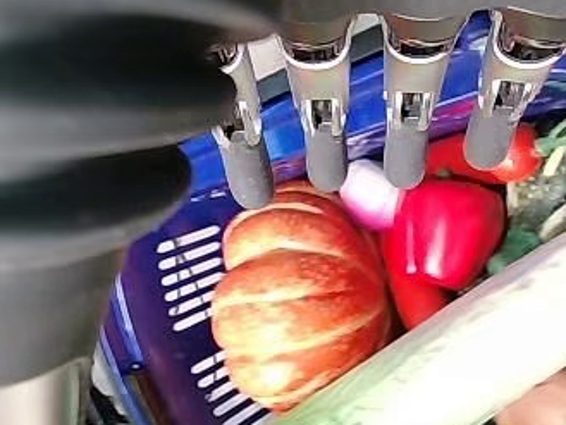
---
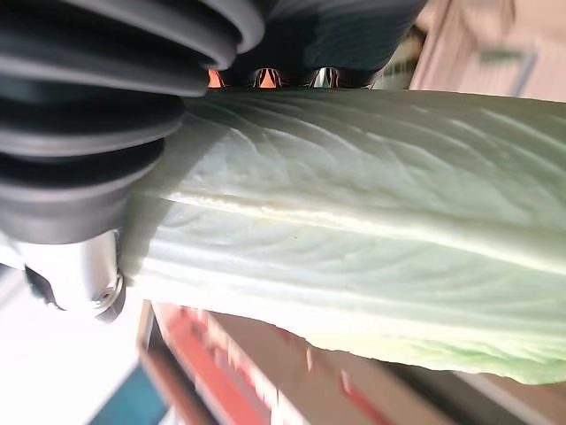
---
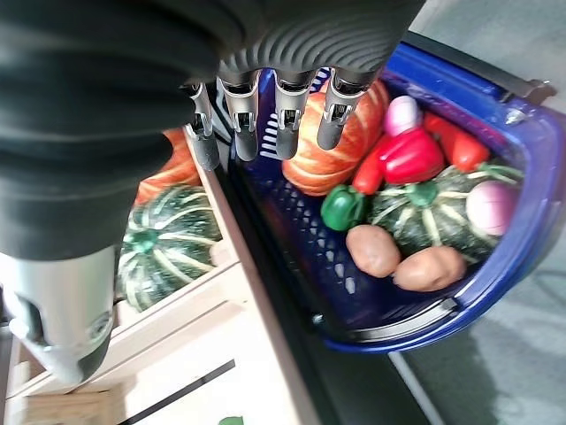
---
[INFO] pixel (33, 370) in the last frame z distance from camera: 43.1 cm
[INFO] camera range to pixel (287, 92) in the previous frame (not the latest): 8.9 cm
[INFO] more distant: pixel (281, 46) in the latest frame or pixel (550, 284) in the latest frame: pixel (550, 284) in the latest frame
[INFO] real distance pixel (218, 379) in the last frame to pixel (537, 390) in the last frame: 58.4 cm
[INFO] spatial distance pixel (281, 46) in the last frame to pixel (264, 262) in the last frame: 33.3 cm
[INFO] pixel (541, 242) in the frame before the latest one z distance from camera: 7.1 cm
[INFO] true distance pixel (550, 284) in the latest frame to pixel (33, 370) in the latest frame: 90.7 cm
